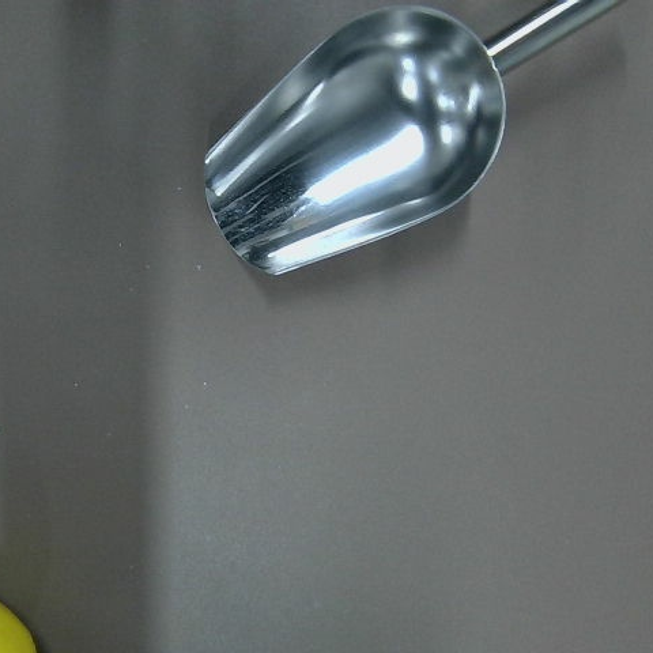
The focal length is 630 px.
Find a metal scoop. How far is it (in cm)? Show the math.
Position in the image: (357, 142)
Opposite edges: (335, 32), (478, 180)
Size in pixels = √((478 - 335)² + (180 - 32)²) = 206 px
True size ≈ 9.8 cm
Depth = focal length · true size / size in pixels = 630 · 9.8 / 206 = 30.0 cm
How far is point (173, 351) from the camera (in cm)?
34.4
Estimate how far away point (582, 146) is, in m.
0.33
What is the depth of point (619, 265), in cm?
33.8
